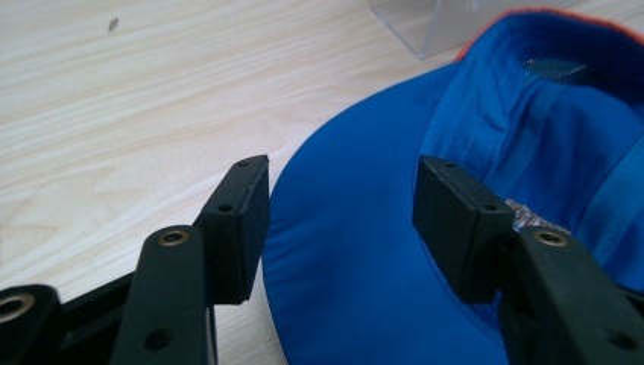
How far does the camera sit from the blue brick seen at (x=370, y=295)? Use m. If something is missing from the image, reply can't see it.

can't see it

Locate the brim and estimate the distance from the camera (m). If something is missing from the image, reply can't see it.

(x=357, y=251), 0.135 metres

